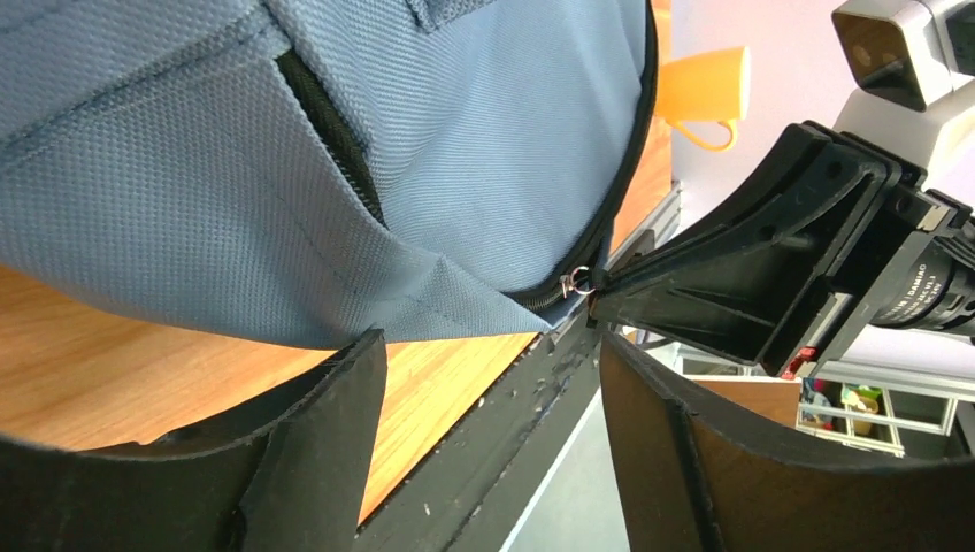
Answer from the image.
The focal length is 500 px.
Which way along the left-right axis of the frame is the hand from the bag located at <306, 171>? right
In the picture, do the jaws of the gripper sit to the left or to the right of the black zip located at <323, 115>? right
